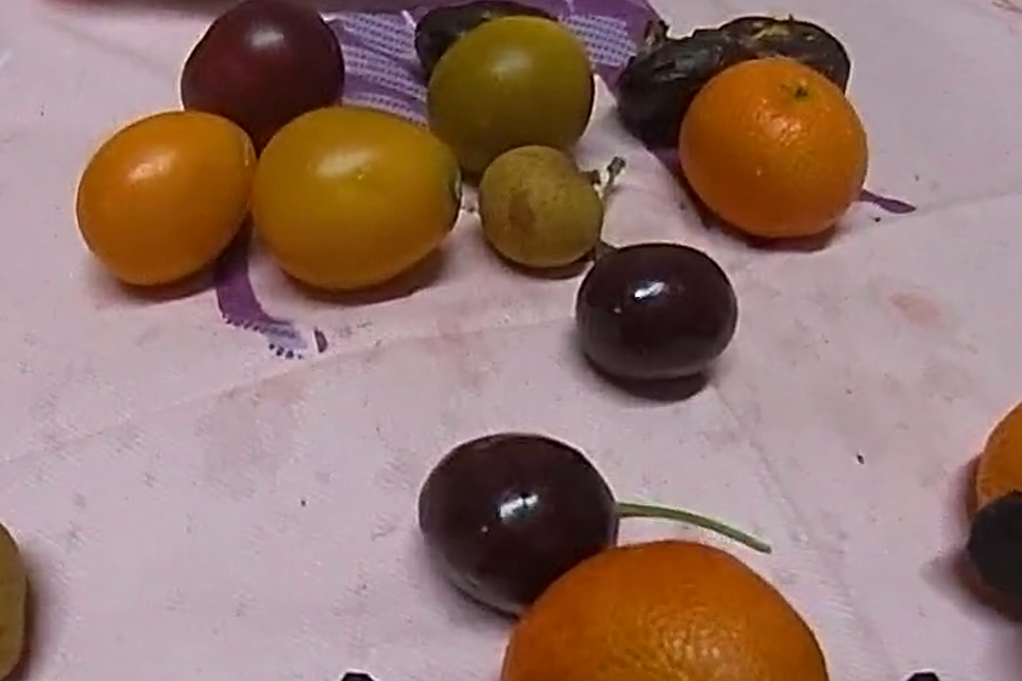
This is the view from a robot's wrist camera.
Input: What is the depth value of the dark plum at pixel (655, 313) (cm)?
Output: 15.3 centimetres
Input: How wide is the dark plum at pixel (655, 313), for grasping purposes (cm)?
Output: 3.0 centimetres
